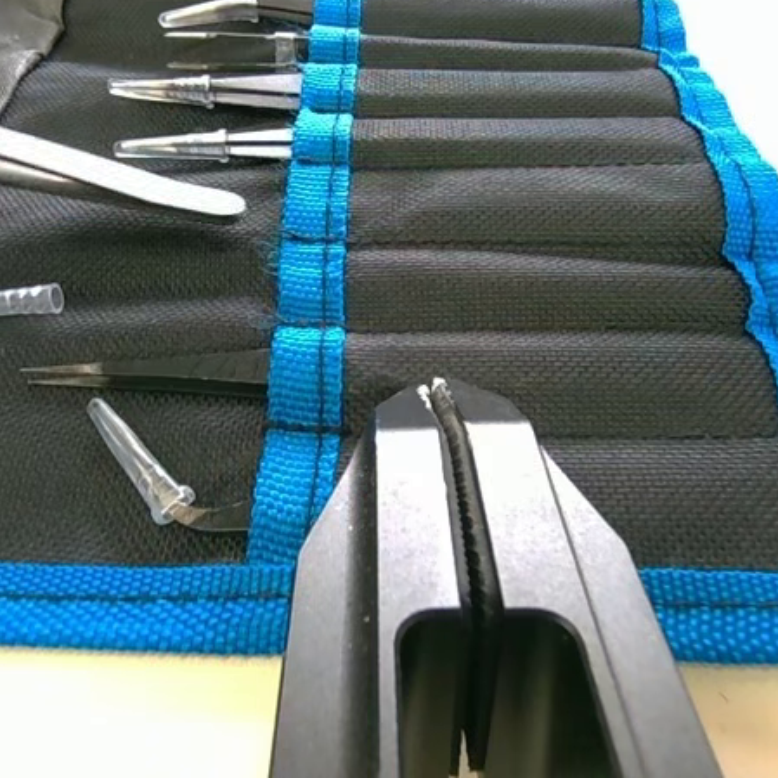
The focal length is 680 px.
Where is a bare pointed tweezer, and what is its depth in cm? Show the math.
Position in the image: (234, 7)
Edges: (166, 11), (312, 7)
Size in the image = √((312 - 166)² + (11 - 7)²) = 146 px
Real size ≈ 3.8 cm
Depth = focal length × real size / size in the image = 680 × 3.8 / 146 = 17.7 cm
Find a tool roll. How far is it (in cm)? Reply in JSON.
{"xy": [524, 205], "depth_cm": 13.1}
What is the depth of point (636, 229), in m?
0.127
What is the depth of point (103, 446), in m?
0.108
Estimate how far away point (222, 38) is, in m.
0.165
